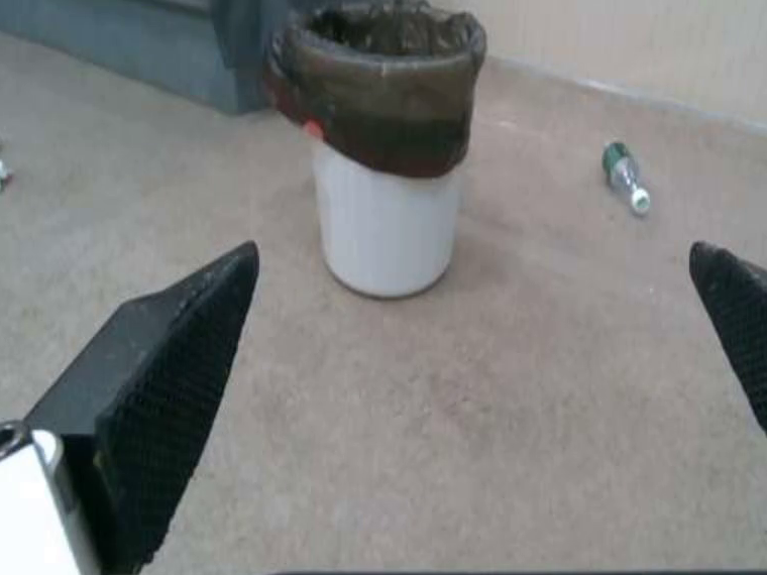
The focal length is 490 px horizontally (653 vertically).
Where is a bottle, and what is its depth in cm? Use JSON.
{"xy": [619, 160], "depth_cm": 100.3}
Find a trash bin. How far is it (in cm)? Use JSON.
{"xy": [376, 80], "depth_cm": 55.6}
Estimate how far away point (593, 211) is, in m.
0.943
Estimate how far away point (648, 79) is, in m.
1.494
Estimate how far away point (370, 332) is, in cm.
65.0
